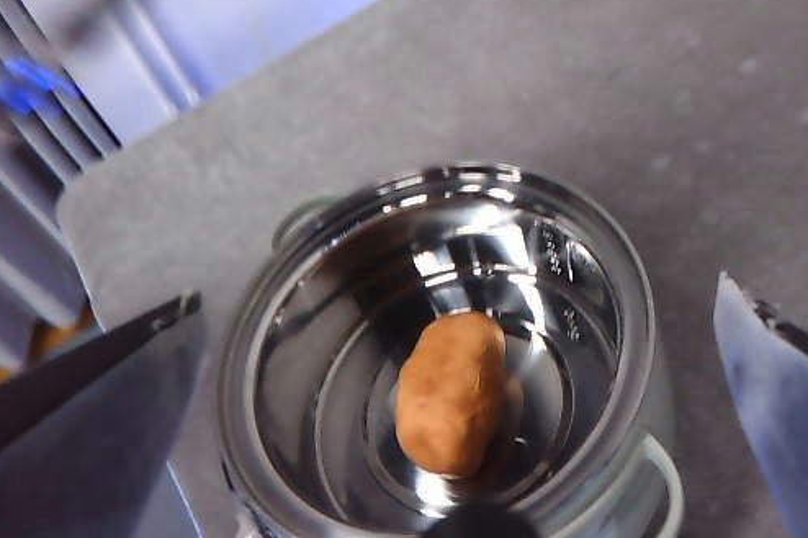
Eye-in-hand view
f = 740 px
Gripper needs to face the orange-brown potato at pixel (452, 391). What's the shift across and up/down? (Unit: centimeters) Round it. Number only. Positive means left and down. [1, 18]
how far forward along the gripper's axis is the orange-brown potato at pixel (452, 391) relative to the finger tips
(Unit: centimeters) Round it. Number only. 21
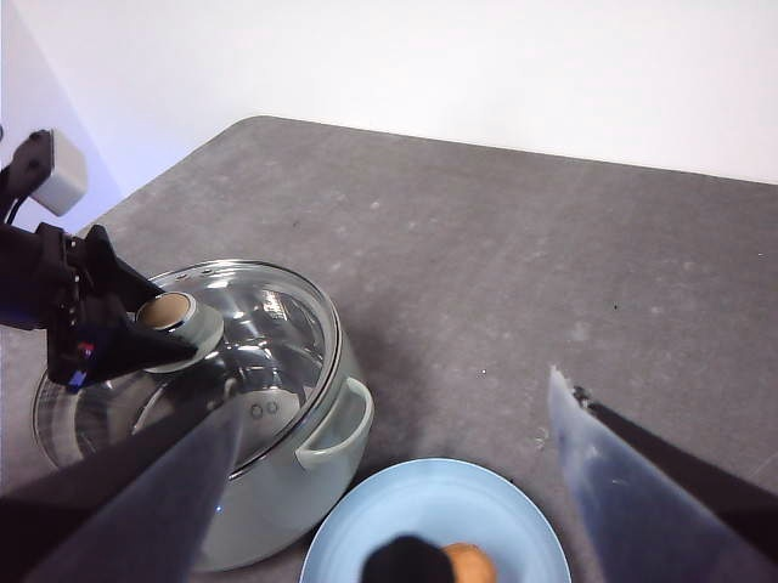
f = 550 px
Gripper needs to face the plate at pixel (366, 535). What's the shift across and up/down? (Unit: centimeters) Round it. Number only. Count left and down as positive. [3, 28]
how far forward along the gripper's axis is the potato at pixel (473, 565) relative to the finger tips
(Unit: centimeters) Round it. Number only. 17
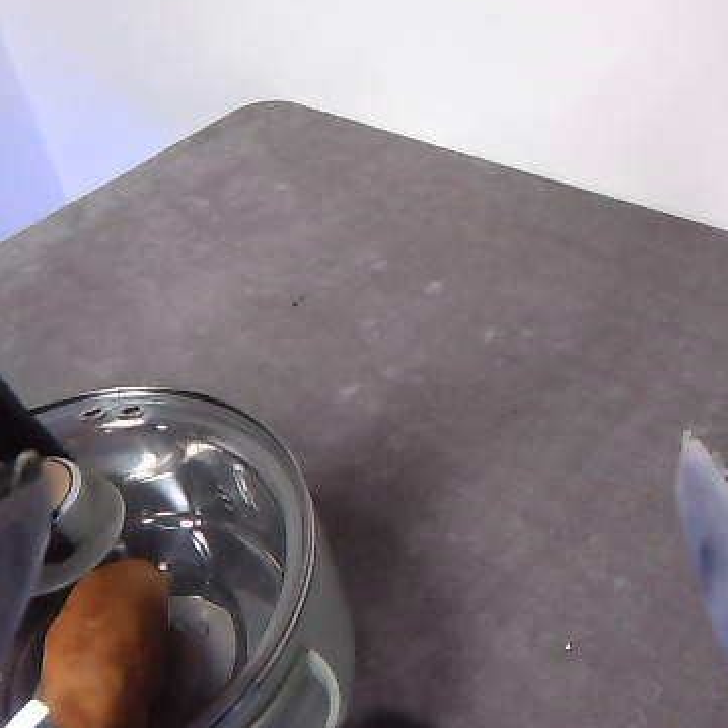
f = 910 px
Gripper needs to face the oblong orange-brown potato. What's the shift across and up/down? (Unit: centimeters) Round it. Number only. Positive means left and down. [13, 24]
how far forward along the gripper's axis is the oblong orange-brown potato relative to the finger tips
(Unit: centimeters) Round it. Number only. 24
